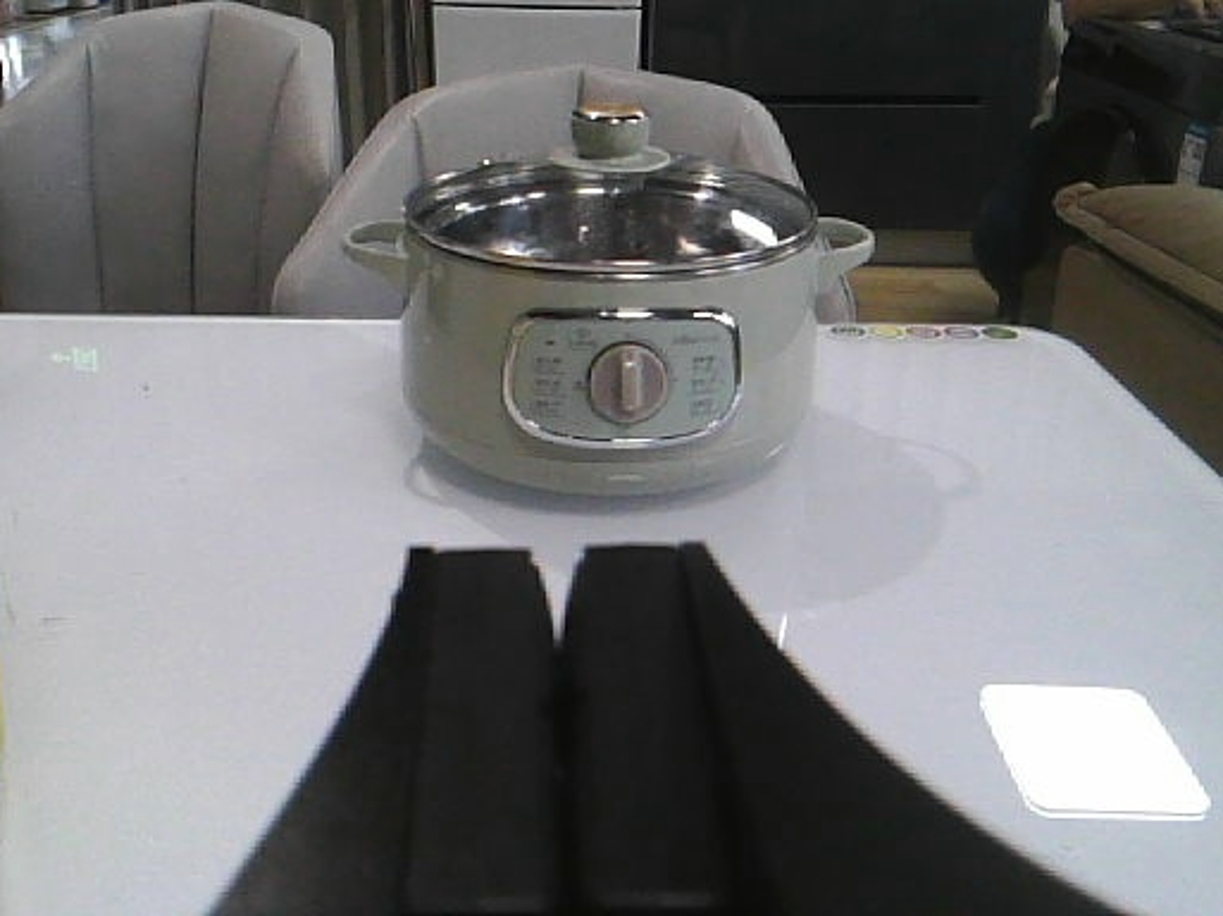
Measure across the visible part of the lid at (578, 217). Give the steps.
True span ≈ 22.7 cm
Edges: (406, 217), (814, 217)
Span in the image = 814 - 406 = 408 px
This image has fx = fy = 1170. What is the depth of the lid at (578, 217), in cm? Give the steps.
Distance from the camera = focal length × true span / span in the image = 1170 × 22.7 / 408 = 65.1 cm
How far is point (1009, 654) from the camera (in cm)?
51.3
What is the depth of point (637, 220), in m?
0.621
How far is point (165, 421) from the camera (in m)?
0.736
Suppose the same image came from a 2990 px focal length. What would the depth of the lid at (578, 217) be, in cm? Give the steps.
Distance from the camera = focal length × true span / span in the image = 2990 × 22.7 / 408 = 166.4 cm
